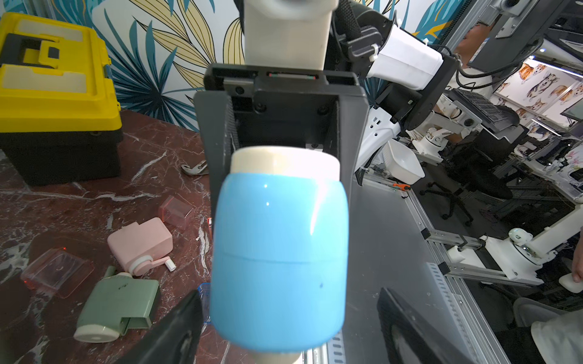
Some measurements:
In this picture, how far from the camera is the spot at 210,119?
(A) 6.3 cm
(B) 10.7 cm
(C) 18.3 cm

B

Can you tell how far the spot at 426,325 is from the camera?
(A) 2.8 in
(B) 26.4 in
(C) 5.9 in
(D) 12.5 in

A

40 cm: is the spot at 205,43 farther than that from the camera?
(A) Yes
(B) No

A

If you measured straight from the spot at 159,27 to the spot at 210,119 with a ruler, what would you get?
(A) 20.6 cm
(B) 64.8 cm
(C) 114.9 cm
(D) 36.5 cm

B

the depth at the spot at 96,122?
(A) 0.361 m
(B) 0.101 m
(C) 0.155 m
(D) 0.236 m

A

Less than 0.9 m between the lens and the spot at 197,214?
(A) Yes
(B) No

A

